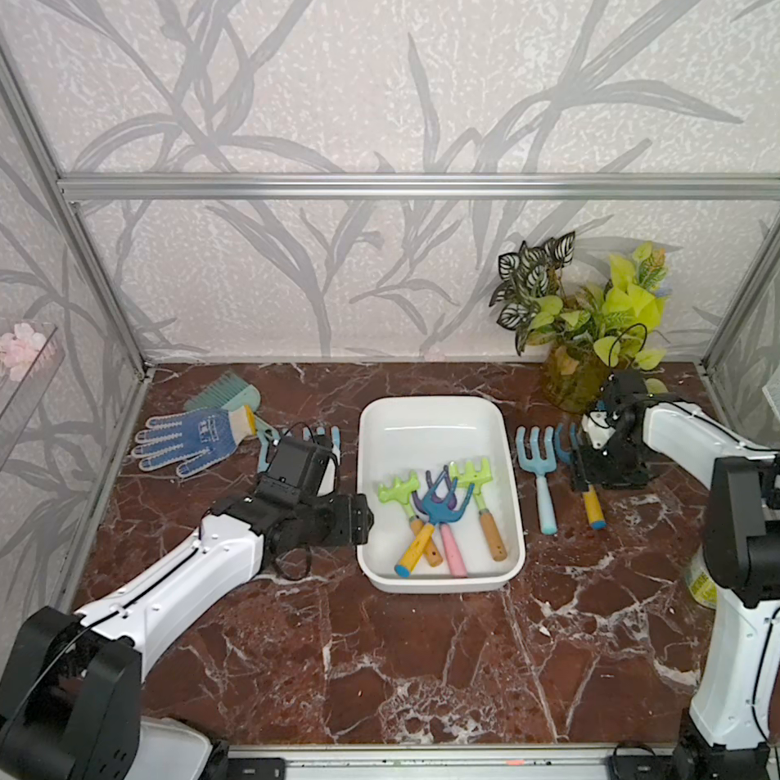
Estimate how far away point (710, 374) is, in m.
1.260
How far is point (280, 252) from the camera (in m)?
1.079
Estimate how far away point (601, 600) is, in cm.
91.3
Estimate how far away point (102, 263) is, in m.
1.068
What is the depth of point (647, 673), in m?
0.847
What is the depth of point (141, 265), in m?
1.091
